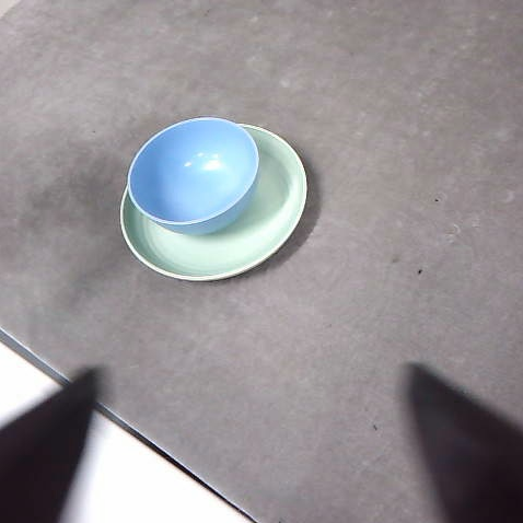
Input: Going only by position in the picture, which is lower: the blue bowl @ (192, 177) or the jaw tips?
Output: The jaw tips.
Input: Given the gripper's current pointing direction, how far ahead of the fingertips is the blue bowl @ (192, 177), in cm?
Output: Around 43.2 cm.
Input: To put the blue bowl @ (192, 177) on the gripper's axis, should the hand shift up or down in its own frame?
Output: Down.
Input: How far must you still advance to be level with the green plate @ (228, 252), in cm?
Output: Around 36.4 cm.
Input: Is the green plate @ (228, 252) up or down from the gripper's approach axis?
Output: Down.
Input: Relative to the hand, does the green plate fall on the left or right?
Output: Left.
